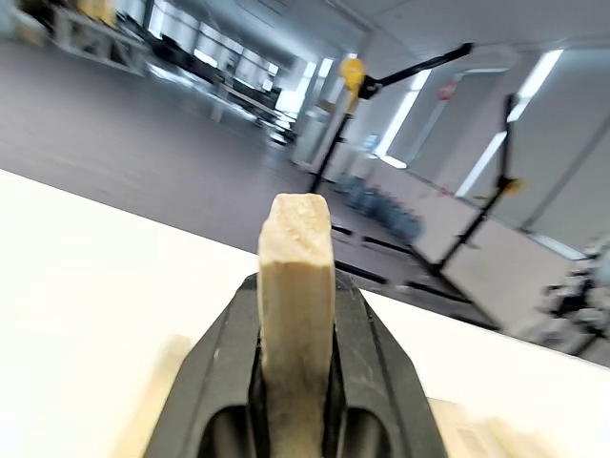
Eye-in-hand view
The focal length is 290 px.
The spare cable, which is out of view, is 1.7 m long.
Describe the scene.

A dark gripper holds a pale, wood-like piece upright over a bright white surface. Behind it is a blurry, tilted view of a large room with a grey floor, bright windows and black stands.

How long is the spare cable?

The spare cable is 1.7 m long.

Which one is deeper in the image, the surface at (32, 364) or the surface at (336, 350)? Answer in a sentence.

The surface at (32, 364) is deeper.

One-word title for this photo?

Grasp

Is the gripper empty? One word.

No

